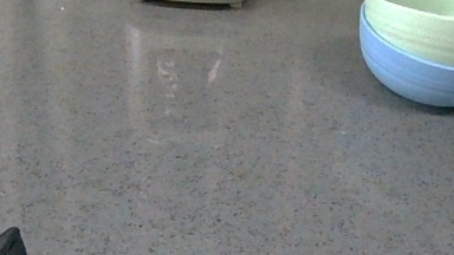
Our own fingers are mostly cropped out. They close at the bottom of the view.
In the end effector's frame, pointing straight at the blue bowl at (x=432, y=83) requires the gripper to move down.
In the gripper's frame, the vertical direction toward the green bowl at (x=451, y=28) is down.
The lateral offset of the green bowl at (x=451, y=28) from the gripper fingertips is 16.5 cm right.
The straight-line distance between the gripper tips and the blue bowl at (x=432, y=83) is 35.2 cm.
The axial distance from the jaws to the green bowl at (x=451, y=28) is 28.8 cm.
